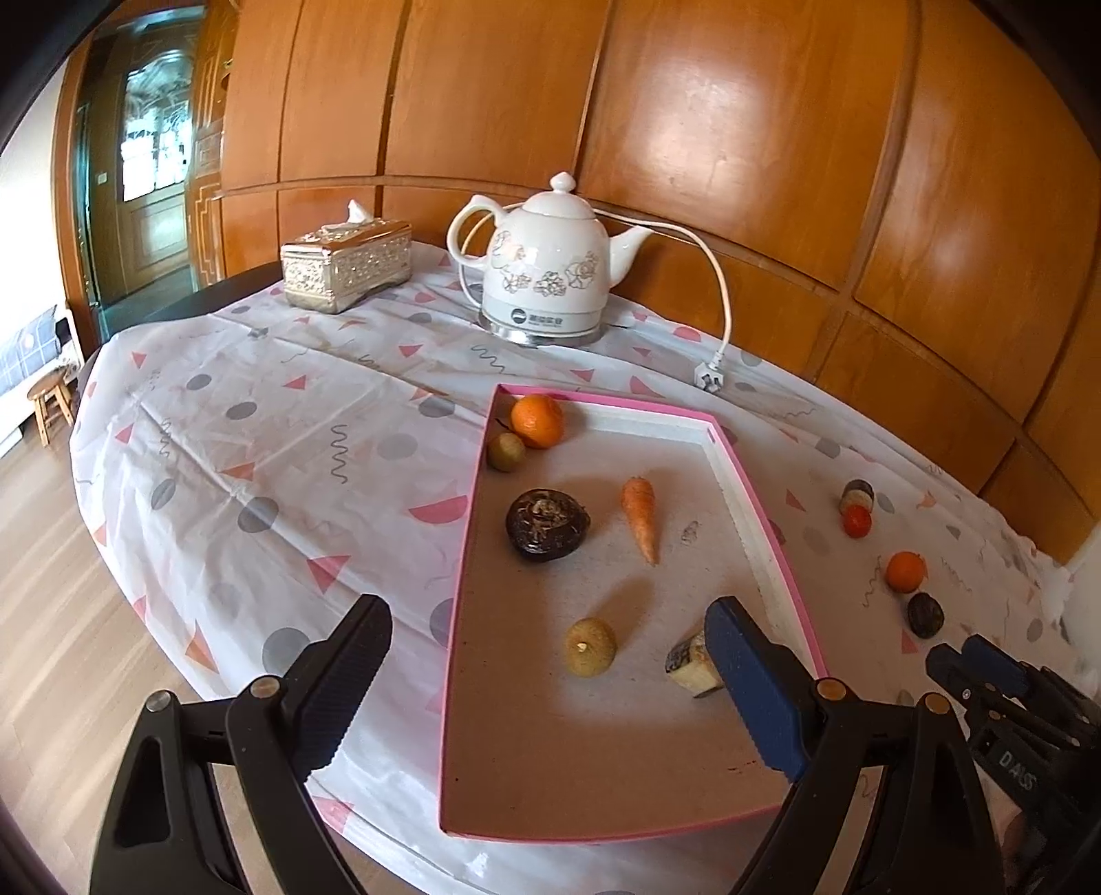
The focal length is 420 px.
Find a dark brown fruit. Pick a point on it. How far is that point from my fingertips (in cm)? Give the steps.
Where the fingertips would meet: at (545, 590), depth ≈ 13.1 cm
Dark brown fruit: at (548, 522), depth ≈ 22.9 cm
Forward = object depth − fingertip depth = 22.9 − 13.1 = 9.8 cm
Right of the fingertips ≈ 0.1 cm
Down from the fingertips ≈ -1.2 cm
Distance = √(forward² + right² + down²) = √(9.8² + 0.1² + (-1.2)²) = 9.9 cm
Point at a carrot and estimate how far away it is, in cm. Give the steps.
Pixel: (640, 520)
Opposite edges: (635, 476), (645, 560)
Size in pixels = √((645 − 635)² + (560 − 476)²) = 85 px
Physical size ≈ 5.5 cm
Depth = focal length × physical size / size in pixels = 420 × 5.5 / 85 = 27.2 cm
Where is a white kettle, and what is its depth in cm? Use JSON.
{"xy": [544, 276], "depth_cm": 40.3}
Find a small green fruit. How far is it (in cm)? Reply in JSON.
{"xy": [508, 453], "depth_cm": 27.7}
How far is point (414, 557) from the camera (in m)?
0.23
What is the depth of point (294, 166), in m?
0.61
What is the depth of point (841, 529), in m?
0.32
